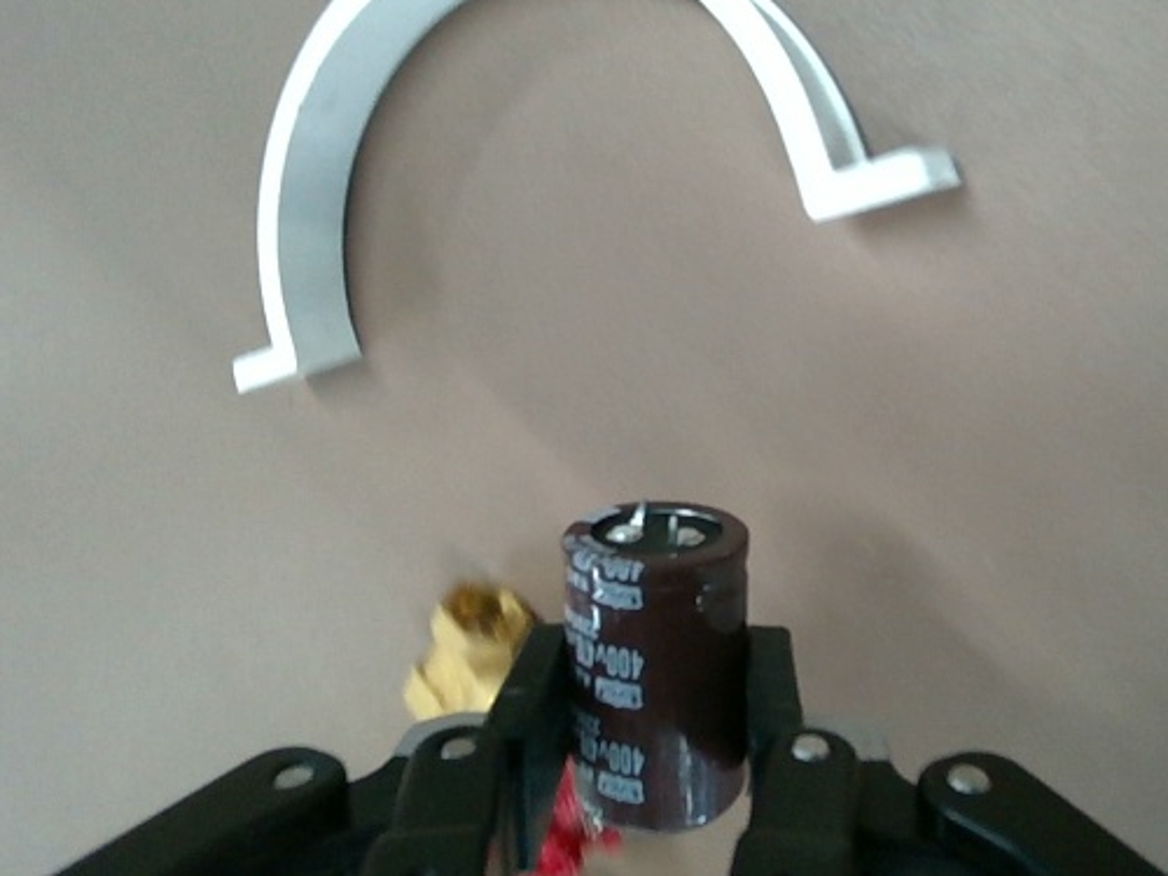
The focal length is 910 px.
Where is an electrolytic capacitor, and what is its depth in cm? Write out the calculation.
Location: (652, 666)
Opposite edges: (656, 503), (656, 830)
Size in the image = 830 − 503 = 327 px
Real size ≈ 5.0 cm
Distance from the camera = focal length × real size / size in the image = 910 × 5.0 / 327 = 13.9 cm
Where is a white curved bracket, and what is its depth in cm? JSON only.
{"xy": [314, 213], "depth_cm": 24.8}
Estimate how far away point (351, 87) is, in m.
0.239
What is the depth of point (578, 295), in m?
0.234
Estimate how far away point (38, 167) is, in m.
0.309
